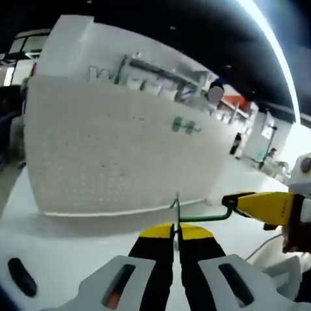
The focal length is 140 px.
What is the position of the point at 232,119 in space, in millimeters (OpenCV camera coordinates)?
(2104, -1015, 3272)

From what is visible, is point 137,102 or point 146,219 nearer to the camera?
point 137,102

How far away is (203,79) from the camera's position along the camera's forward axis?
248.8 cm

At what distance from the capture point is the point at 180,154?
0.430 meters

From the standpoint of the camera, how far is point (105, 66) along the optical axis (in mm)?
2138

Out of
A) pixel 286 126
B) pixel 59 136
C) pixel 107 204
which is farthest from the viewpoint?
pixel 286 126

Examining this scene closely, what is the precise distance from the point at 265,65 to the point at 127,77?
287.2 cm

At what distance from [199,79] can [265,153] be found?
2.065 m

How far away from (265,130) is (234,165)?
0.954 m

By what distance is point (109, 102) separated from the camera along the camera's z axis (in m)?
0.276

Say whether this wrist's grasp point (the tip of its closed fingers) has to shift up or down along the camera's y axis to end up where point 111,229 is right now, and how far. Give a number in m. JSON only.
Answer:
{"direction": "down", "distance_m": 0.165}

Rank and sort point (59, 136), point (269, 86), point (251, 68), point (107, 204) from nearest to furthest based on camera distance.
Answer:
point (59, 136), point (107, 204), point (251, 68), point (269, 86)

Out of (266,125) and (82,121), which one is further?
(266,125)

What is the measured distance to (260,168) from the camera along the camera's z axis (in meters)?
1.742

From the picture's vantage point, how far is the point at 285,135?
3263mm

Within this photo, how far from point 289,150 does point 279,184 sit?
3.669m

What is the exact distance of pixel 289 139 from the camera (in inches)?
123.49

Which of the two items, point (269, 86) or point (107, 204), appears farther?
point (269, 86)

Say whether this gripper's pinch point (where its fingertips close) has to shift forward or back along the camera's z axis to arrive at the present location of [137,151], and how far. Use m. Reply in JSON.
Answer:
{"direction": "forward", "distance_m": 0.238}

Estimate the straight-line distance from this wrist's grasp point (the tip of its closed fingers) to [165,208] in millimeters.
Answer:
420

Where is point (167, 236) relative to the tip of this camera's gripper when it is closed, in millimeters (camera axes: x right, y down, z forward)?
(-7, 2, -40)

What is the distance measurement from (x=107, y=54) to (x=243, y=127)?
14.617 ft

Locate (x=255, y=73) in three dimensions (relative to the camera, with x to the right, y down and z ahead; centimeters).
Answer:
(232.4, -204.9, 224.5)

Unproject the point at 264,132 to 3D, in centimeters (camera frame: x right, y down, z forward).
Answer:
(166.6, -37.3, 161.4)

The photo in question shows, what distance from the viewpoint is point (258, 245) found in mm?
344

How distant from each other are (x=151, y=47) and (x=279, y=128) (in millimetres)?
5045

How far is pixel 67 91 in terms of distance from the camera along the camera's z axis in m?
0.224
